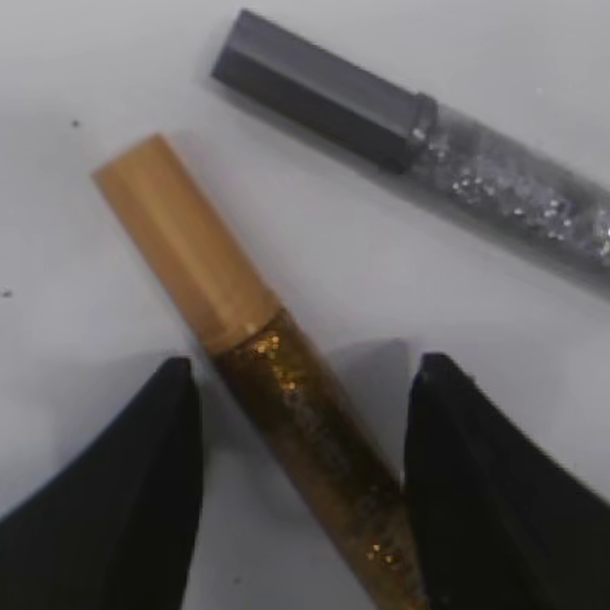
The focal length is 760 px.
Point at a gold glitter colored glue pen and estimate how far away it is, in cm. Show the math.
Pixel: (257, 357)
Edge pixels: (240, 410), (319, 355)
Size in the image = sqrt((319 - 240)**2 + (410 - 355)**2) = 96 px
Physical size ~ 1.4 cm
Depth = focal length * physical size / size in the image = 760 * 1.4 / 96 = 11.1 cm
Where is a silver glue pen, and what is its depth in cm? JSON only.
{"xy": [536, 210], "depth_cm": 11.8}
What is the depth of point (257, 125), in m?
0.122
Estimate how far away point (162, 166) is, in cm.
11.0
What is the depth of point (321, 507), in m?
0.113
